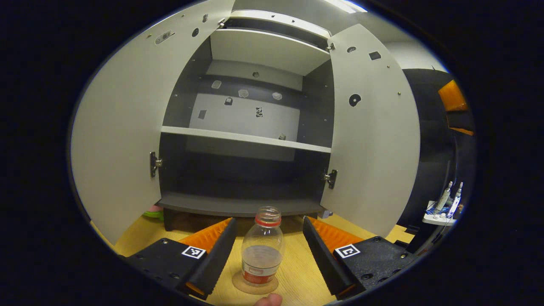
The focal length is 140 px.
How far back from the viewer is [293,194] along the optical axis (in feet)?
1.536

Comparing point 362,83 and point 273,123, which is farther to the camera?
point 273,123

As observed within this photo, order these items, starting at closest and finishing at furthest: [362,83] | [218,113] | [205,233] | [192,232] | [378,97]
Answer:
[205,233] < [378,97] < [362,83] < [192,232] < [218,113]

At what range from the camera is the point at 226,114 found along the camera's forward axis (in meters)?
0.537

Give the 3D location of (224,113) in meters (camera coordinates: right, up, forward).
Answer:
(-0.201, 0.202, 0.533)

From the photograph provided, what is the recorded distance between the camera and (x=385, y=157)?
0.207 metres

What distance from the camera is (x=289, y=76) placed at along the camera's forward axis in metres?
0.588

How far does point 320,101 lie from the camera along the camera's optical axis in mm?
467

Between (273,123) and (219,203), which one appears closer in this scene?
(219,203)

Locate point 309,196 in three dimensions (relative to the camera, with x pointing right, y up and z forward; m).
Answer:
(0.136, -0.166, 0.454)

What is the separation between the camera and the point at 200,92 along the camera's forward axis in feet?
1.579

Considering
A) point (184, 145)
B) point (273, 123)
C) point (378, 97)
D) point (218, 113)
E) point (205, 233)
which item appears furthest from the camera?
point (273, 123)

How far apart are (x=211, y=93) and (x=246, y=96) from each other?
16.1cm

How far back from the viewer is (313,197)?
426 millimetres

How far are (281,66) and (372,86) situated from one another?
0.481m

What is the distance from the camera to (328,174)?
374 millimetres

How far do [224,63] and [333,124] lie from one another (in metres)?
0.588

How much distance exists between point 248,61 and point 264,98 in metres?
0.249

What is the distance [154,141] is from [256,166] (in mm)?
419

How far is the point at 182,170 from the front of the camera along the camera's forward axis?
17.14 inches

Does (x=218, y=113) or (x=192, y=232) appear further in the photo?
(x=218, y=113)

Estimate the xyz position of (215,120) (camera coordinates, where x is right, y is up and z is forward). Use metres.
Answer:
(-0.238, 0.168, 0.526)

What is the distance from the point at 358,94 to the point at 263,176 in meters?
0.509
